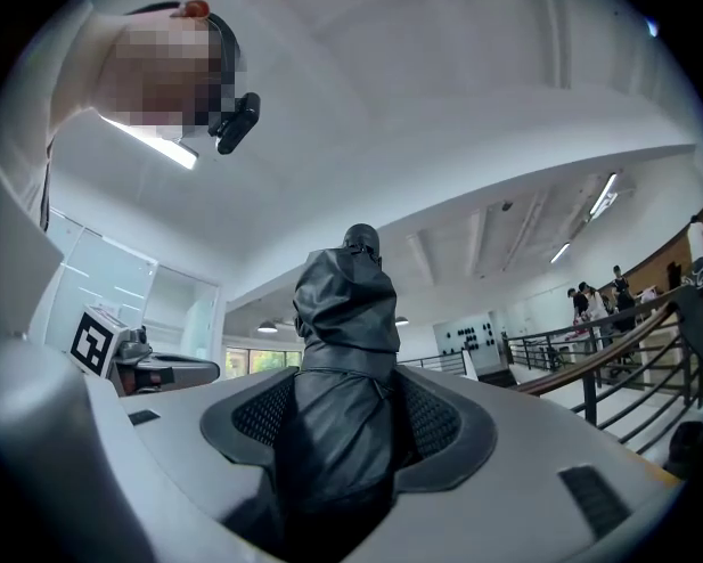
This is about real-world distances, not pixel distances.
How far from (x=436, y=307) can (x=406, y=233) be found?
5772 mm

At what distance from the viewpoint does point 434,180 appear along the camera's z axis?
1.159 meters

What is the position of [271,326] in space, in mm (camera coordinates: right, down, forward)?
(-2170, 1229, 4379)

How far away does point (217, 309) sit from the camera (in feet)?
6.676

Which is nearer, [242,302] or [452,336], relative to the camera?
[242,302]

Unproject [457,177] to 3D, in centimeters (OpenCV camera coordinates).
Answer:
(80.3, -79.0, 106.5)

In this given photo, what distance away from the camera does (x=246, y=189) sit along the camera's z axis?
7.471 ft

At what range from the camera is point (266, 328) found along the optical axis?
4.252 meters

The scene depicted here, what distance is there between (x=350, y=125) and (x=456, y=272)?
221.46 inches

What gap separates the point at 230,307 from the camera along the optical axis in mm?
2436

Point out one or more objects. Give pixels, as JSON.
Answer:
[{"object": "umbrella", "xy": [343, 365]}]

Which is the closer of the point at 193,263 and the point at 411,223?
the point at 411,223

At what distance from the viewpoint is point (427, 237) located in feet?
12.752

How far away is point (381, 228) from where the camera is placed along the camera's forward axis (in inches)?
50.63

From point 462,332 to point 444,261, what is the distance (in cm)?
355.4

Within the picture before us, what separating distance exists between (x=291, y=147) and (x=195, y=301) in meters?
2.547

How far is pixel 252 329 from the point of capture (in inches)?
196.85

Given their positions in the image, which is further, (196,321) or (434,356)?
(434,356)
